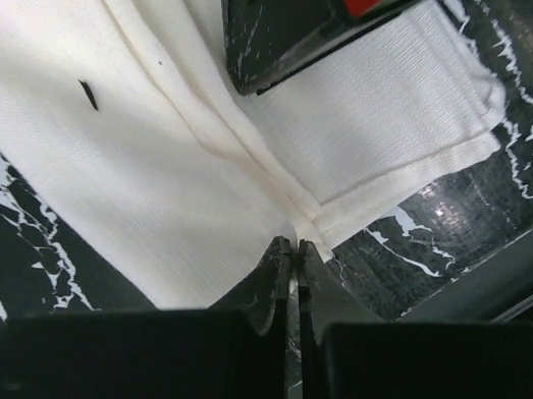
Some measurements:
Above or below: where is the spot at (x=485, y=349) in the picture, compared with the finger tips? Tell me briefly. The spot at (x=485, y=349) appears below the finger tips in the picture.
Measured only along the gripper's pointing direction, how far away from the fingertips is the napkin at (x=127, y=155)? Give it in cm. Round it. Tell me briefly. About 3 centimeters.
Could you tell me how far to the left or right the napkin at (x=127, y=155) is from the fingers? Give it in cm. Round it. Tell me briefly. Roughly 7 centimeters left.
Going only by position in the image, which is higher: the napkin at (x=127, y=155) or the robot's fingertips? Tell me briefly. In the image, the napkin at (x=127, y=155) appears higher than the robot's fingertips.
